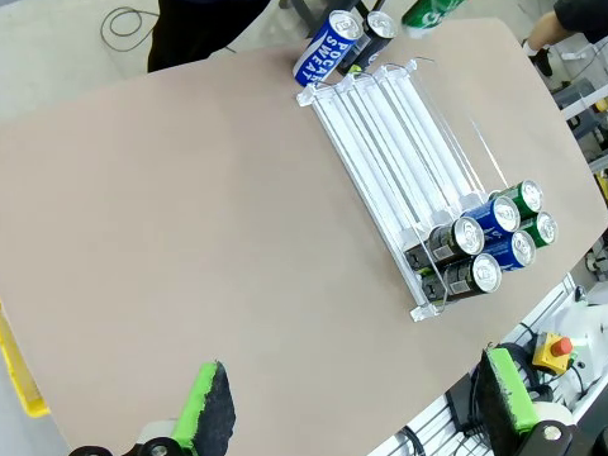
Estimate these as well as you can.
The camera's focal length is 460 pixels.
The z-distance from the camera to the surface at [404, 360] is 625 millimeters.
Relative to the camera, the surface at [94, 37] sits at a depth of 1511 millimeters.
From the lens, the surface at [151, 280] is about 519 millimeters away.
